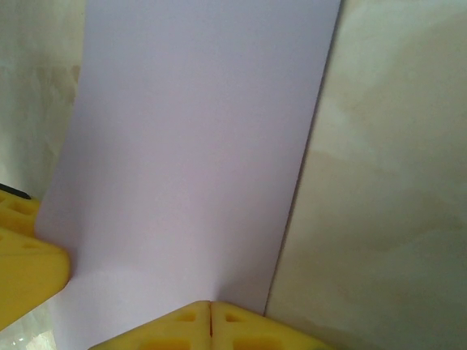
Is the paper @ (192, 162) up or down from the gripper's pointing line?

up

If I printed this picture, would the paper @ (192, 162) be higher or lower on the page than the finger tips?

Higher

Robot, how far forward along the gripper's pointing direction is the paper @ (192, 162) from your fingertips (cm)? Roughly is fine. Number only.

2

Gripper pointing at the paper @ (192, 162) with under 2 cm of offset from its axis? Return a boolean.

False

